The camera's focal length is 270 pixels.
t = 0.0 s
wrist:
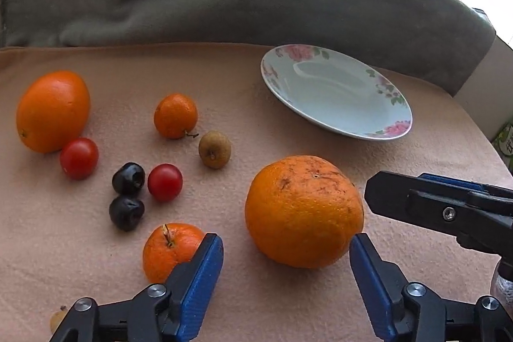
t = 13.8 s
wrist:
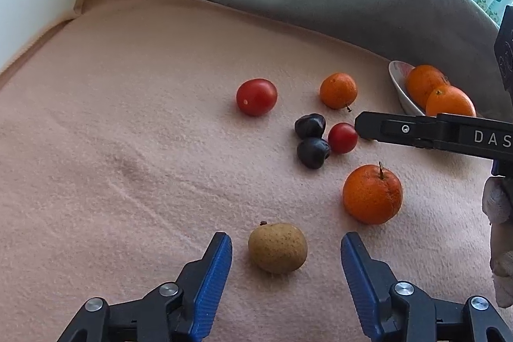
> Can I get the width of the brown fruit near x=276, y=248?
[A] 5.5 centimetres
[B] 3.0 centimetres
B
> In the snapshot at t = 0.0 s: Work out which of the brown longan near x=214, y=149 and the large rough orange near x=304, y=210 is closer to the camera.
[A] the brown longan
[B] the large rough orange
B
